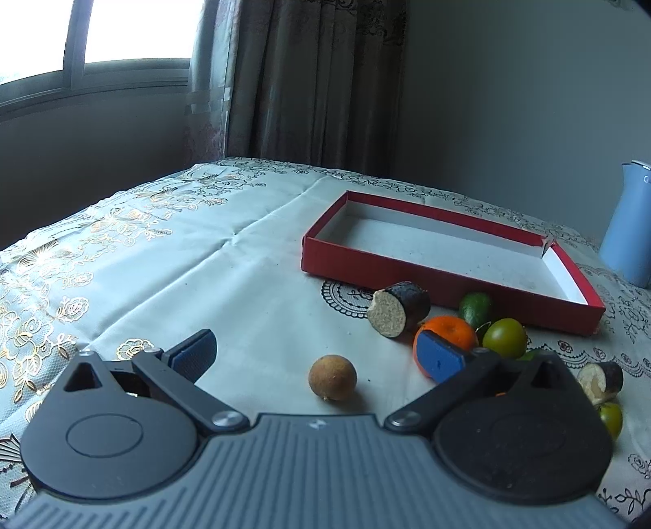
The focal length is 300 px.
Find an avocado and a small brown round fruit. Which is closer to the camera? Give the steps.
Avocado: pixel (475, 305), depth ≈ 21.3 cm
Small brown round fruit: pixel (333, 377), depth ≈ 15.3 cm
Comparison: 15.3 < 21.3
Closer: small brown round fruit
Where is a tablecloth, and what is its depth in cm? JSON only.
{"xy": [183, 265], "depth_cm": 27.0}
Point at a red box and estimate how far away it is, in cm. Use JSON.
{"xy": [407, 275], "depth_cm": 24.1}
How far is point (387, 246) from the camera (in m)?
0.345
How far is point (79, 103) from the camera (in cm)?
54.2
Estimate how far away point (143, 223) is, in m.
0.341
